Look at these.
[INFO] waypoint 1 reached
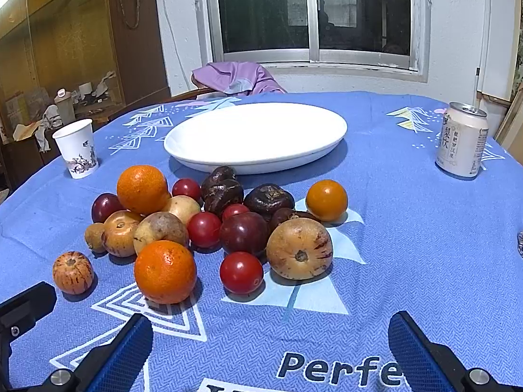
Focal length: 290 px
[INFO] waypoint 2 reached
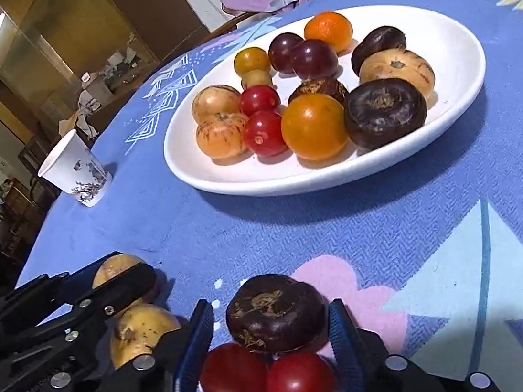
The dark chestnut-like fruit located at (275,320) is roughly 0.04 m across.
